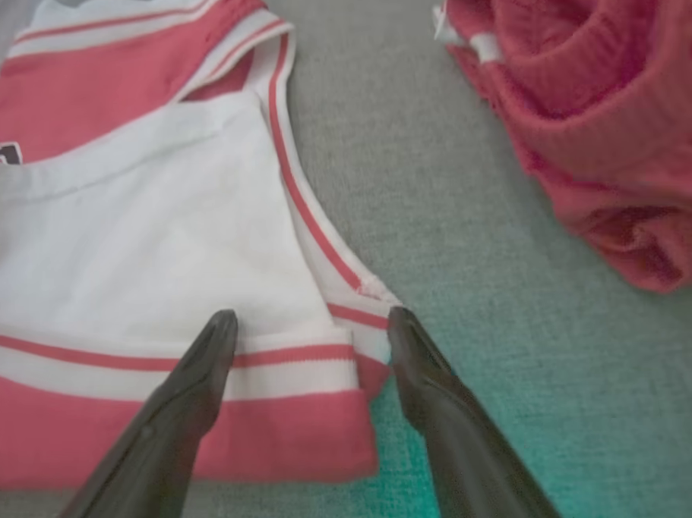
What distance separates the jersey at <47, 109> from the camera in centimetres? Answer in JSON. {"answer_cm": 18.6}
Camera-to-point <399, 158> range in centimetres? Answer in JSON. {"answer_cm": 14.5}
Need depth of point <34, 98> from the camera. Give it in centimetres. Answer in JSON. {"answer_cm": 19.3}
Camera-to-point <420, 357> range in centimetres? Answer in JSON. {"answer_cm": 8.6}
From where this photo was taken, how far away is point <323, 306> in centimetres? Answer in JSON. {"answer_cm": 10.9}
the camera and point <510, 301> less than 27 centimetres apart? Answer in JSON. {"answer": true}
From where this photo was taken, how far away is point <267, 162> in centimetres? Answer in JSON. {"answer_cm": 14.3}
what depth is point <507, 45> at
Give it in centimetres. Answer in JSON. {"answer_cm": 12.0}
